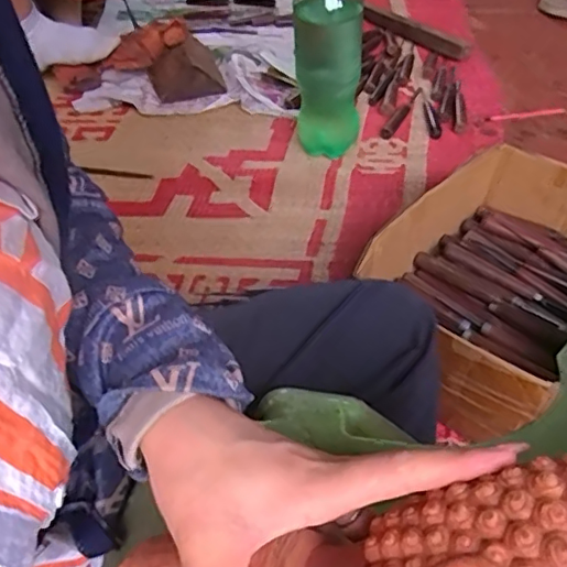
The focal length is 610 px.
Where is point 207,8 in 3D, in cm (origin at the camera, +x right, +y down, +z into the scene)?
(-17.4, -63.0, 139.5)

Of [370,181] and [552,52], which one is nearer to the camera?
[370,181]

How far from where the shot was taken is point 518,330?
0.721 m

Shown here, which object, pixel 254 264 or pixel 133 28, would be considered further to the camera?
pixel 133 28

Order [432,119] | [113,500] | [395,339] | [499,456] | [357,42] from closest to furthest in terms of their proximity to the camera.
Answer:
1. [499,456]
2. [113,500]
3. [395,339]
4. [357,42]
5. [432,119]

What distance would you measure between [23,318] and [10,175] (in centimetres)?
5.8

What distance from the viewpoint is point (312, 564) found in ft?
0.861

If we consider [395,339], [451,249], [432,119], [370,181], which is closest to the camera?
[395,339]

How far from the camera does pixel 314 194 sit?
0.971m

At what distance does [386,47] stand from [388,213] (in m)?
0.481

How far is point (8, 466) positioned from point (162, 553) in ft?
0.247

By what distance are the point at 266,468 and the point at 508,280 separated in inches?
22.79

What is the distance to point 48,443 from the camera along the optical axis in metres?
0.276

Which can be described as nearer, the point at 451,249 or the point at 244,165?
the point at 451,249

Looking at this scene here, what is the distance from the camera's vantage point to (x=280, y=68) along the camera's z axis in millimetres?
1210

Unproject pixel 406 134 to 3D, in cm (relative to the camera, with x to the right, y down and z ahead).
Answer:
(21.5, -25.9, 106.9)

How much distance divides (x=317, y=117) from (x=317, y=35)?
0.479ft

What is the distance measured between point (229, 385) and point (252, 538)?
0.072 metres

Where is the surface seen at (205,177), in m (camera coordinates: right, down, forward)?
(-0.128, -0.174, 1.004)

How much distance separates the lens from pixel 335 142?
1.024 m

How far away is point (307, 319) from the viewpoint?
543mm

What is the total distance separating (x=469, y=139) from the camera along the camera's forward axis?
3.544 feet

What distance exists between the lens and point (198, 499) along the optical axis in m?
0.244
